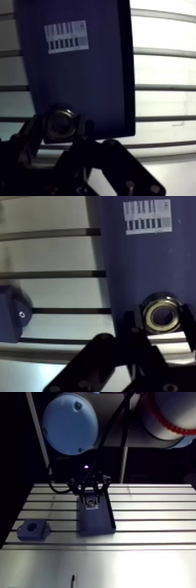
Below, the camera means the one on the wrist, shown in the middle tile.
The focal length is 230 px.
How much distance separates the camera from the spot at [53, 362]? -> Roughly 12.5 inches from the viewpoint.
How much is the distance from the bearing at [162, 314] to the spot at [8, 315]? -> Close to 7.5 inches.
From the camera's point of view, is the bearing at [162, 314] more than 3.2 inches away? -> yes
Which object lies further away from the lens, the tray at [169, 261] or the spot at [26, 292]? -> The spot at [26, 292], I'd say.
Estimate the distance from the camera to the spot at [47, 247]. -> It's 10.0 inches away.
Compute the depth of the spot at [143, 317] in camera coordinates. -> That's 6.6 inches.
The spot at [107, 205] or the spot at [8, 315]: which one is farther away from the camera? -> Farther: the spot at [8, 315]
Could you check if the spot at [40, 310] is closer to the camera than 20 inches? -> yes
